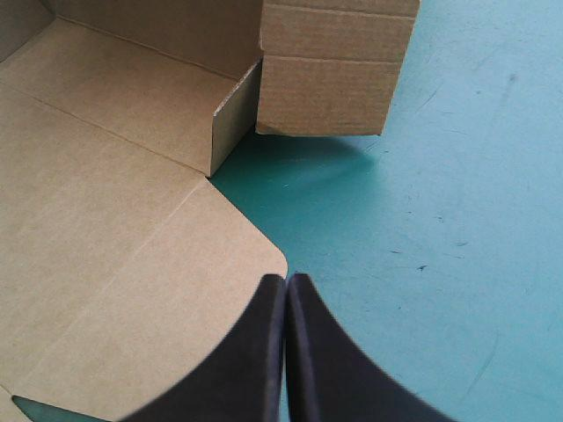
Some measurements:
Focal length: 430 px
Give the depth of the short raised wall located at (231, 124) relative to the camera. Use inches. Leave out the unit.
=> 12.4
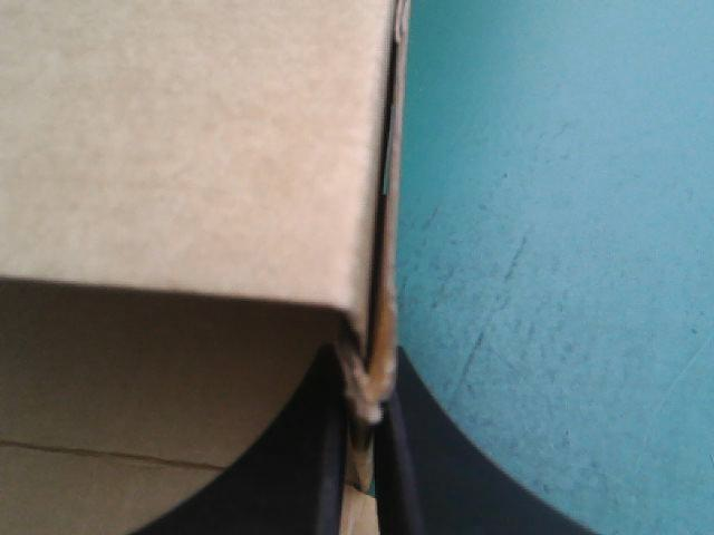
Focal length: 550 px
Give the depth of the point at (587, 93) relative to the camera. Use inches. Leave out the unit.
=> 11.9
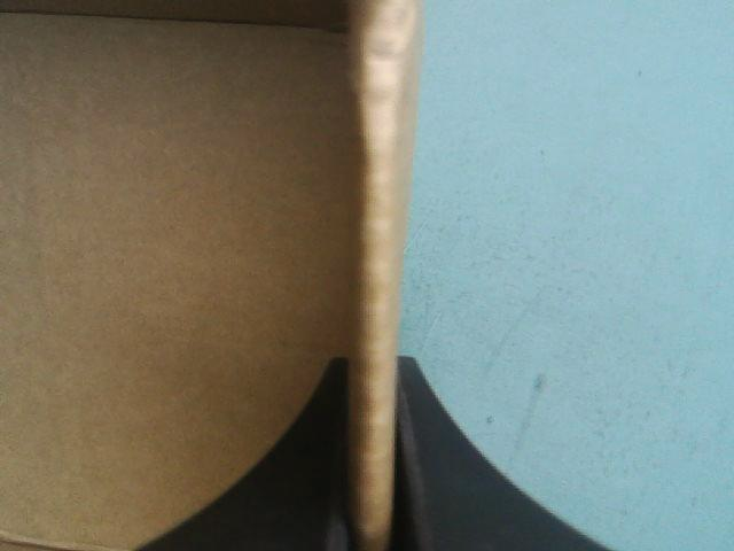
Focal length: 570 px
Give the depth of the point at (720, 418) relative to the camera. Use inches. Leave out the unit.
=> 13.6
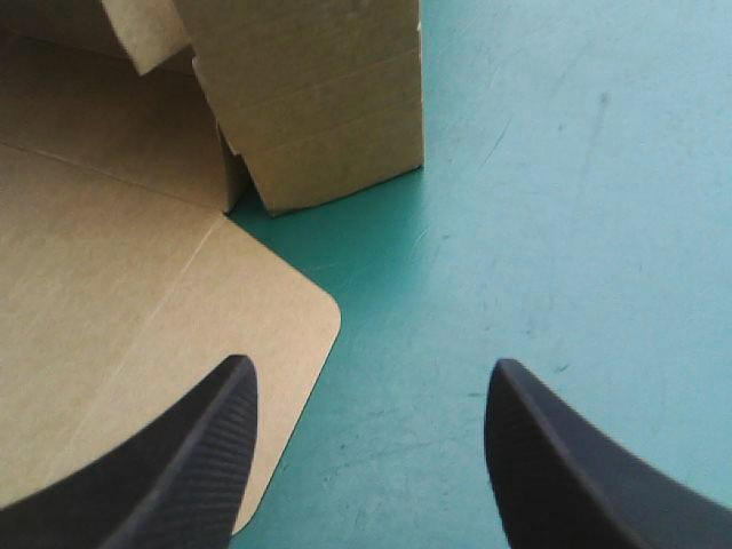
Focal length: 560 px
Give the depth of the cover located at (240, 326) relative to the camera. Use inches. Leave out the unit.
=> 11.8
